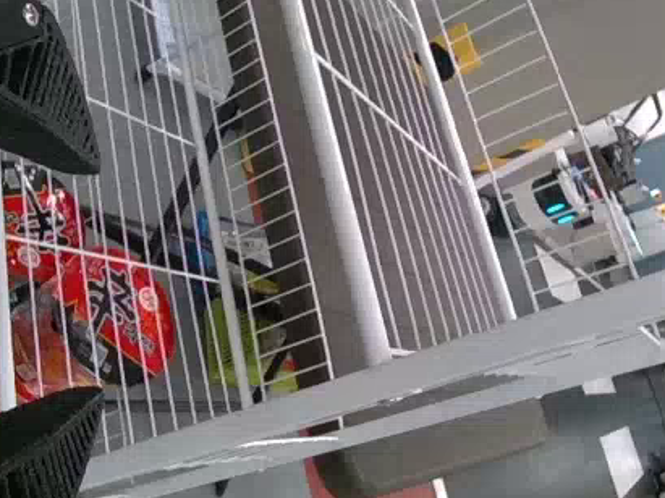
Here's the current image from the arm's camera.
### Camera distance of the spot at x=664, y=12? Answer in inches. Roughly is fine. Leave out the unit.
69

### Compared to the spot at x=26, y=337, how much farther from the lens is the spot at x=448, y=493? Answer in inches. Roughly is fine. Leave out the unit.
79

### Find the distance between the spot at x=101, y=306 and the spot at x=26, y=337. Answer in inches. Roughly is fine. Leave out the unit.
3

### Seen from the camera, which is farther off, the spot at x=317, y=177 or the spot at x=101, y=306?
spot at x=101, y=306

